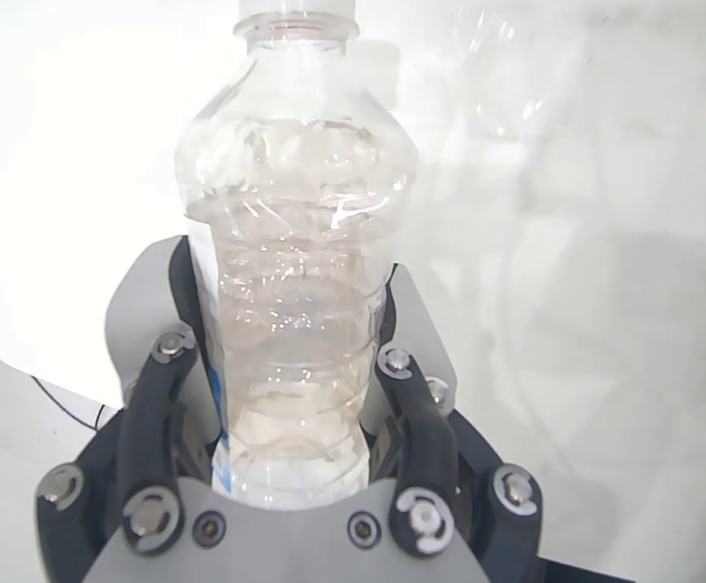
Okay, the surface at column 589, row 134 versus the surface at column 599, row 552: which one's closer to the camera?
surface at column 589, row 134
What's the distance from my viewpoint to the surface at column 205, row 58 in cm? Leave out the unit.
14.7
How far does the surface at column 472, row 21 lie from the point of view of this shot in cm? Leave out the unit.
13.7
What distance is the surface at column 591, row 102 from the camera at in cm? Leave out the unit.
14.4
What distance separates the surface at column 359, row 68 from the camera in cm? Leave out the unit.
14.5
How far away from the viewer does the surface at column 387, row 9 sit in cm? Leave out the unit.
13.7
